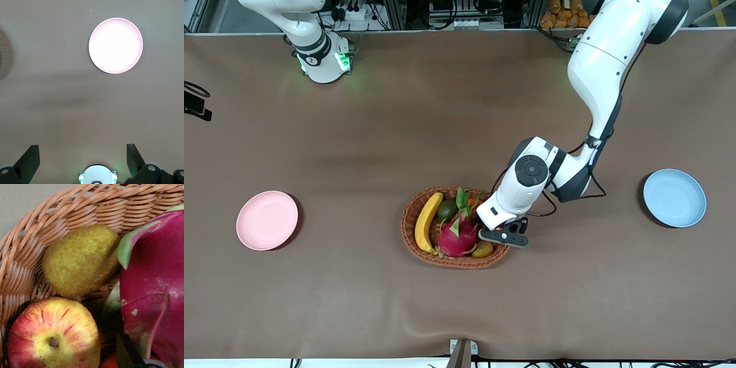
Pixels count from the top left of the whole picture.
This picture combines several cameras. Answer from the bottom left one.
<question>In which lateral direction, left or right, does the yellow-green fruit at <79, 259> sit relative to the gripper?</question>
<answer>right</answer>
